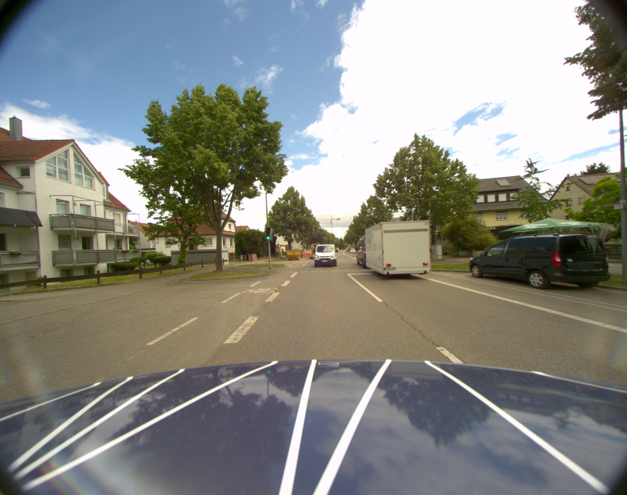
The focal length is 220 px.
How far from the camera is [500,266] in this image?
8.71 metres

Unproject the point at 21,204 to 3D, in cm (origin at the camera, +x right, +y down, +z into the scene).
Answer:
(-2068, -321, 1552)

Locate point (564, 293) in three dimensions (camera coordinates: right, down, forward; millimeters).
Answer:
(8137, 1418, 7157)

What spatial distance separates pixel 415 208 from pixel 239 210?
15.7m

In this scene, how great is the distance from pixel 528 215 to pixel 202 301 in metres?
36.6

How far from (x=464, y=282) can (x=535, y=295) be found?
2763 millimetres

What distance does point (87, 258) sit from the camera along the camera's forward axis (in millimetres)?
17319

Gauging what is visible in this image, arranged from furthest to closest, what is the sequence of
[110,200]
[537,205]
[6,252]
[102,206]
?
[537,205], [110,200], [102,206], [6,252]

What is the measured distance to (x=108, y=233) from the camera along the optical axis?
63.6 ft

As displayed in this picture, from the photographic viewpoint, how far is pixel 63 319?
19.6 feet

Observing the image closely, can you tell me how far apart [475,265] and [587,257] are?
360cm

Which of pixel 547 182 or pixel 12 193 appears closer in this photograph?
pixel 12 193

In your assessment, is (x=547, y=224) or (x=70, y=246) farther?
(x=70, y=246)

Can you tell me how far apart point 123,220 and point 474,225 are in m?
36.8

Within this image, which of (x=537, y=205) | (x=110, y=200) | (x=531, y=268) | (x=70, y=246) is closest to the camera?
(x=531, y=268)

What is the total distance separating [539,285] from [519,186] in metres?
38.7

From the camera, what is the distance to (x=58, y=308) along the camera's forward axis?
701cm

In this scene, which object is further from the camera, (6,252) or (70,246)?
(70,246)

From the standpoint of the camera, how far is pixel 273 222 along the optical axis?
41727 mm

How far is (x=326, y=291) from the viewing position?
8722 millimetres

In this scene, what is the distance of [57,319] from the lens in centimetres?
601

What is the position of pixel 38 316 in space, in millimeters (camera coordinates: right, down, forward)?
(-7856, 1876, 6256)

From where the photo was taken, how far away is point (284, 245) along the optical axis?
197ft
